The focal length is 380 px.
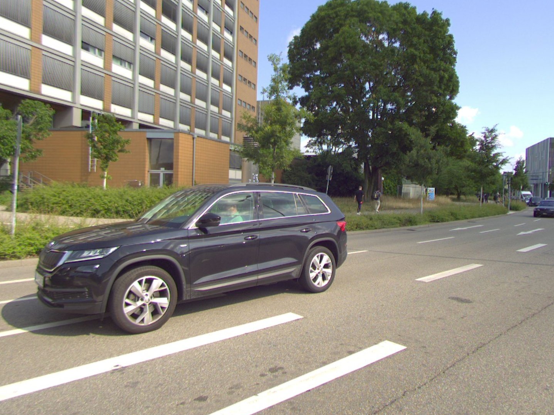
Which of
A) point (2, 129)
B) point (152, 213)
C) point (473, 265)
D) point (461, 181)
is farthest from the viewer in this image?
point (461, 181)

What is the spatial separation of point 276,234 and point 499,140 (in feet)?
97.1

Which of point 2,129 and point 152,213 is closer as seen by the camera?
point 152,213

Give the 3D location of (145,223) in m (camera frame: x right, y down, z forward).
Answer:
(-1.70, 0.19, 4.99)

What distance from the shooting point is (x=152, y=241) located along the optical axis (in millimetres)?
4402

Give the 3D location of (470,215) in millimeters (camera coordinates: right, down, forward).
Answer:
(12636, 470, 24841)

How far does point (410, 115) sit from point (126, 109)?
2672 cm

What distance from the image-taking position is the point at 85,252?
4208 mm

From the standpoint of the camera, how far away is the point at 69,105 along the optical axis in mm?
31109

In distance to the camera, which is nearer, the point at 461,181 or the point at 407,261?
the point at 407,261

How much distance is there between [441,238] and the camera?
14.2 metres

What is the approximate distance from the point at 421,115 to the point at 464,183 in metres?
38.1

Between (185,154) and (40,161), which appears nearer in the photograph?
(185,154)

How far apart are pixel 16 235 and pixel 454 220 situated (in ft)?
70.4

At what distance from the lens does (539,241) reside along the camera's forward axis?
1321 centimetres

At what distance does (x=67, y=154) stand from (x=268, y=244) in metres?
27.1

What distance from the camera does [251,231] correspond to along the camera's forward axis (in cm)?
515

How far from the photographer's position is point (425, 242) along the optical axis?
12.7 metres

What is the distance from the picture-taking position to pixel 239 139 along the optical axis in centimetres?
1331

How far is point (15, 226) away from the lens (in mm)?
8972

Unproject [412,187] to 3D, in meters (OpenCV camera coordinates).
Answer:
(16.85, -2.38, 47.29)

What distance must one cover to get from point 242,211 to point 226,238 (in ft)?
2.50

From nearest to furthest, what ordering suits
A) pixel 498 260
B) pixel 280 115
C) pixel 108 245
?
1. pixel 108 245
2. pixel 498 260
3. pixel 280 115
